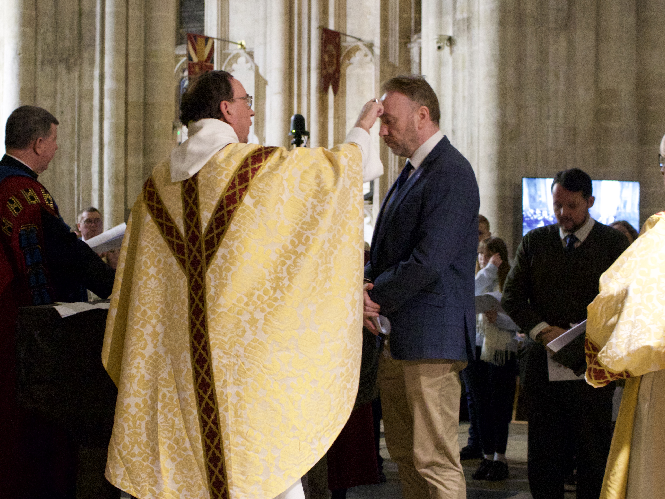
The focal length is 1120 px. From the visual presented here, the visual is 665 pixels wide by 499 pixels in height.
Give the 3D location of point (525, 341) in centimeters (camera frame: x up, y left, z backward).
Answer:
(-47, -99, -574)

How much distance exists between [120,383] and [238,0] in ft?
59.2

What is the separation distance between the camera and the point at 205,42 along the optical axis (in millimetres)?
18016

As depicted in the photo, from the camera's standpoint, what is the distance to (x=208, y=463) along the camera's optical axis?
334cm

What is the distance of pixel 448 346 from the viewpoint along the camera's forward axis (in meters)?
3.65

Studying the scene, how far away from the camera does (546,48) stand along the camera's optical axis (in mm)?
11086

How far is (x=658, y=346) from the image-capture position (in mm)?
3007

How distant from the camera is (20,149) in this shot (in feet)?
14.9

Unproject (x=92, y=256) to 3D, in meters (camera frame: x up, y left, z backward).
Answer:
(-0.03, 0.94, -4.35)

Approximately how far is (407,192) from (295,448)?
97 cm

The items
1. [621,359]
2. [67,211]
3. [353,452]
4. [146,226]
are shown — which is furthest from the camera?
[67,211]

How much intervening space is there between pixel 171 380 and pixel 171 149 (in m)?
8.52

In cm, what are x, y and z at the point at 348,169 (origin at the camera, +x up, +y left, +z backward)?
(25, -5, -349)

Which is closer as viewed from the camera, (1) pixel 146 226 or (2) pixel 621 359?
(2) pixel 621 359

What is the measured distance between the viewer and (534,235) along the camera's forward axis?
5.04m

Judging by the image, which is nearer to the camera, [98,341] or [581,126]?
[98,341]

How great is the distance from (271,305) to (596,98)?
8.74 m

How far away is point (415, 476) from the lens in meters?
3.82

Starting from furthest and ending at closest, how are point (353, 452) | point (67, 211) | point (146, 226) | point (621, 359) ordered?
point (67, 211) → point (353, 452) → point (146, 226) → point (621, 359)

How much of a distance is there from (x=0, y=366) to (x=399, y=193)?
179cm

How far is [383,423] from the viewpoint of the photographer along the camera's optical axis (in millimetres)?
4288

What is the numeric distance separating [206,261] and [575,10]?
8.71m
